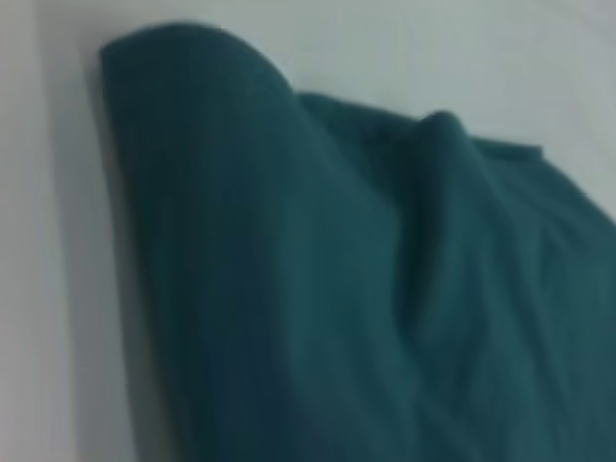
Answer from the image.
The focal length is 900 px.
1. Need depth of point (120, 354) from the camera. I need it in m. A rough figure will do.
about 0.24m
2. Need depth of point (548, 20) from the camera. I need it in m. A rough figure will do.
about 0.54m
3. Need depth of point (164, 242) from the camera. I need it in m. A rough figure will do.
about 0.25m
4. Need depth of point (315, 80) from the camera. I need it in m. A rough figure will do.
about 0.35m
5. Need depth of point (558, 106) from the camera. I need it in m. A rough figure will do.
about 0.51m
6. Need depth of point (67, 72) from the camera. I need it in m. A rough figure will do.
about 0.26m
